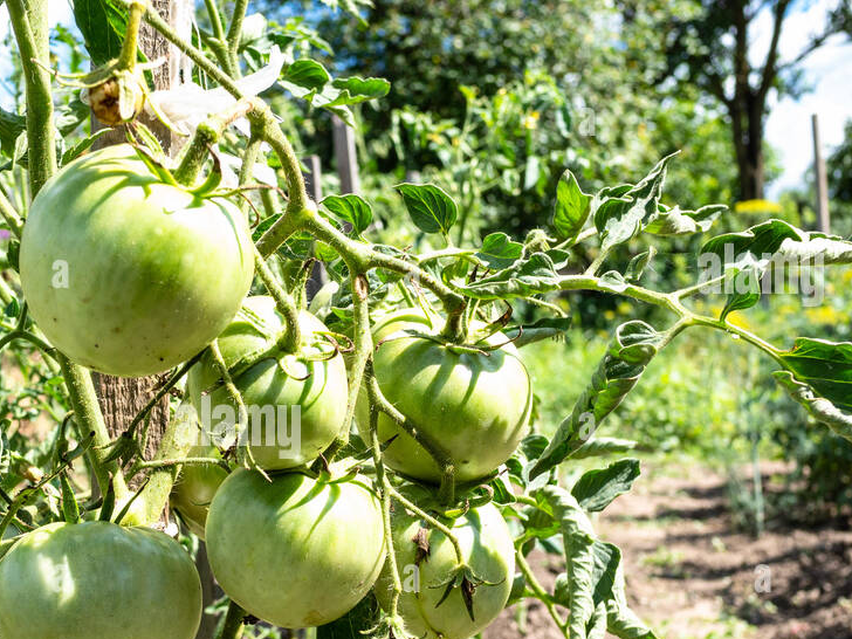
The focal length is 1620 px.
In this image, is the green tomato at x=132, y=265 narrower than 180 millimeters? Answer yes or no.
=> yes
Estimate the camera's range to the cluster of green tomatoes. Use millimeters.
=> Estimated at 636 millimeters.
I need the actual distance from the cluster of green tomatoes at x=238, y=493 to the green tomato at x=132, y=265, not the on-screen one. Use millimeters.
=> Around 121 millimeters.
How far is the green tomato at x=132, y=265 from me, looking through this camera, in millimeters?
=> The camera is 552 millimeters from the green tomato at x=132, y=265.
